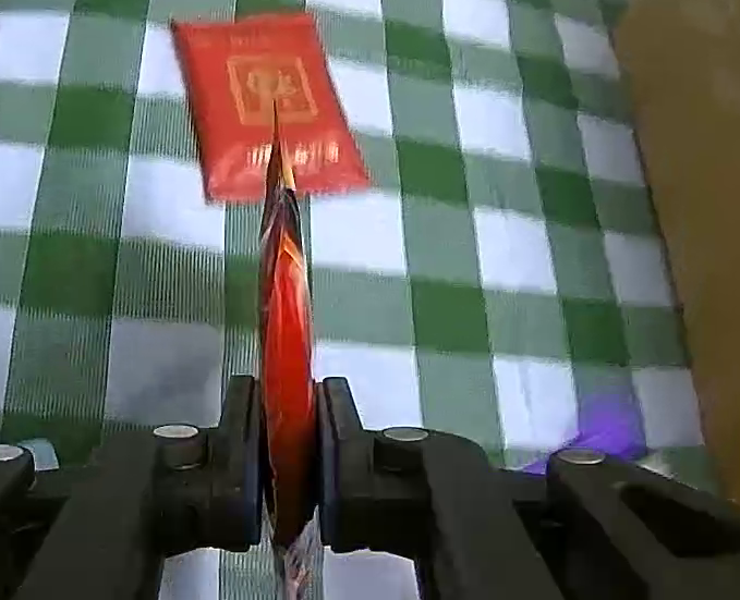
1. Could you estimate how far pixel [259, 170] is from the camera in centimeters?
It's roughly 25.9 cm from the lens.
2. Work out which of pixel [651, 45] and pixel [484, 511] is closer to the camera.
Pixel [484, 511] is in front.
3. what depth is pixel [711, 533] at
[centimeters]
That's 8.1 cm.
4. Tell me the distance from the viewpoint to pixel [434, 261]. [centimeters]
I'd say 27.3 cm.
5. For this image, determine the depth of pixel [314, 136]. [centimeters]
Maybe 26.9 cm.
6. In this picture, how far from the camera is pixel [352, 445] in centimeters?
It's roughly 11.1 cm from the lens.
